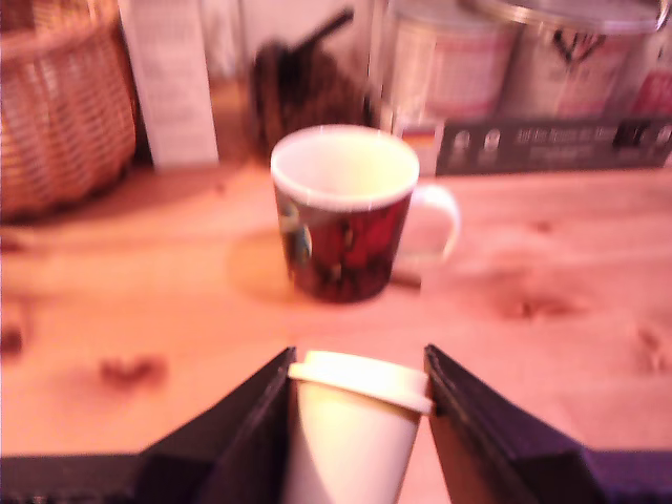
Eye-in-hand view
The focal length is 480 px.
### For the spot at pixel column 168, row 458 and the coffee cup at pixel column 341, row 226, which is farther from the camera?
It would be the coffee cup at pixel column 341, row 226.

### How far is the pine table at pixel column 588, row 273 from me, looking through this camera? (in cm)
Estimated at 32 centimeters.

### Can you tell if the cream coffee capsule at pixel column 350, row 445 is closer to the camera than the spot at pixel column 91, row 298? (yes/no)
Yes

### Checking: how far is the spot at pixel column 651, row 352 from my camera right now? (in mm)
Estimated at 271 millimeters.

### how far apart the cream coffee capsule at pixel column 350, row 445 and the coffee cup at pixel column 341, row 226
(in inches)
It comes to 6 inches.

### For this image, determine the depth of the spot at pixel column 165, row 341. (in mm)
263 millimeters from the camera.

